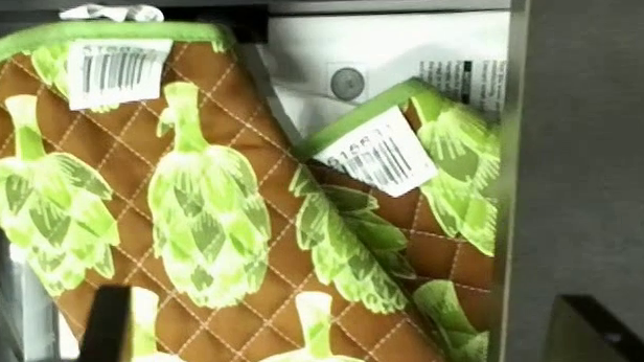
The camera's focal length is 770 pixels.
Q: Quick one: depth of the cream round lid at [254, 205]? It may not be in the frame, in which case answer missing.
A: missing
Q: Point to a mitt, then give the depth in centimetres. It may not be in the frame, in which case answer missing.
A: [207, 229], 35.5 cm
